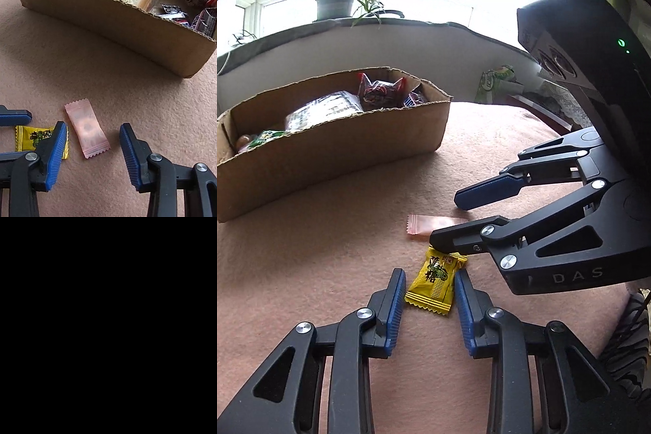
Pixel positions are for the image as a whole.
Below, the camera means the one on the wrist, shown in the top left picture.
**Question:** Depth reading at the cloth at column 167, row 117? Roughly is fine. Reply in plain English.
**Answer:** 13 centimetres from the camera.

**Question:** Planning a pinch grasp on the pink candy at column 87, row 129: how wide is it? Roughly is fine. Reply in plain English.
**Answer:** 2 centimetres, roughly.

